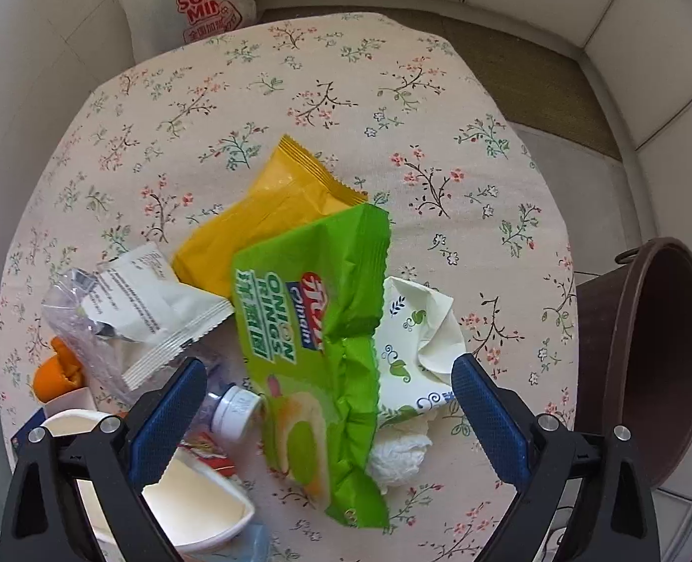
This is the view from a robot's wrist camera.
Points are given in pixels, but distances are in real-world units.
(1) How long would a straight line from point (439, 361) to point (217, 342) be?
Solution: 13.6 centimetres
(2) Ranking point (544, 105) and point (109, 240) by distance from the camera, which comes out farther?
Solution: point (544, 105)
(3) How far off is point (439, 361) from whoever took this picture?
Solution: 15.4 centimetres
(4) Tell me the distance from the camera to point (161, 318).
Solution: 13.9 centimetres
